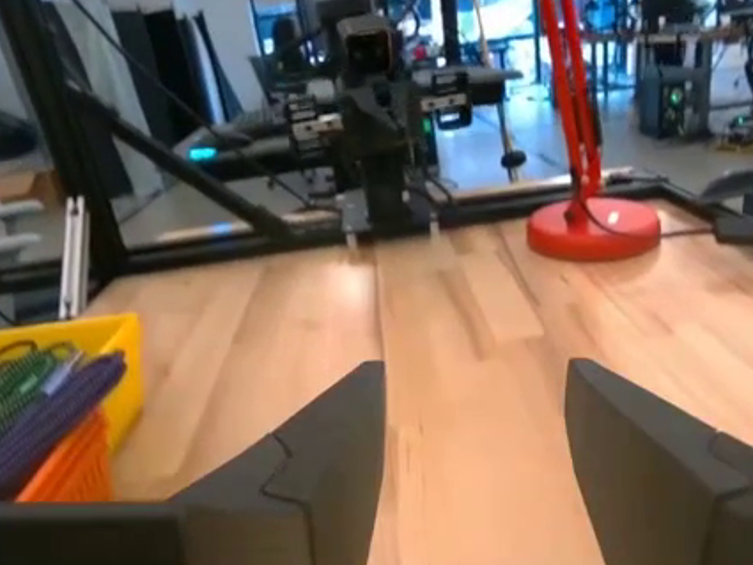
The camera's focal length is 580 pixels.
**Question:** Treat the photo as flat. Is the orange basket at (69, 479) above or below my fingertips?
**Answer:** below

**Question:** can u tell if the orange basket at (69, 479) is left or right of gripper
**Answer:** left

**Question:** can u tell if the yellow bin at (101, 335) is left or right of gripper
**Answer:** left

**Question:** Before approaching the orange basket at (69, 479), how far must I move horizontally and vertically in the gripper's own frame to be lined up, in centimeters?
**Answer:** left by 19.1 centimeters; down by 13.7 centimeters

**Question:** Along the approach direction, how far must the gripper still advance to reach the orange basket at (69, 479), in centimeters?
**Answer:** roughly 14.0 centimeters

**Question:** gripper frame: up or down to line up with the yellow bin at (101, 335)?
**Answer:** down

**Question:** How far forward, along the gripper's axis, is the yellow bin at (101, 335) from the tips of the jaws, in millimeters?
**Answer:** roughly 288 millimeters

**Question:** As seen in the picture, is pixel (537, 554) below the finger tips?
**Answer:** yes

